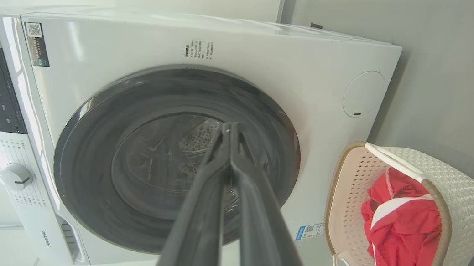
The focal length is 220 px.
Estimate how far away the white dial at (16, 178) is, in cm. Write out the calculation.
Real span ≈ 5.6 cm
Edge pixels: (5, 167), (25, 187)
Span in the image = √((25 - 5)² + (187 - 167)²) = 28 px
Depth = focal length × real span / span in the image = 220 × 5.6 / 28 = 44.0 cm
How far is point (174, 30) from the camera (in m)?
0.376
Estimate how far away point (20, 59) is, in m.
0.370
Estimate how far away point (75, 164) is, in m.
0.408
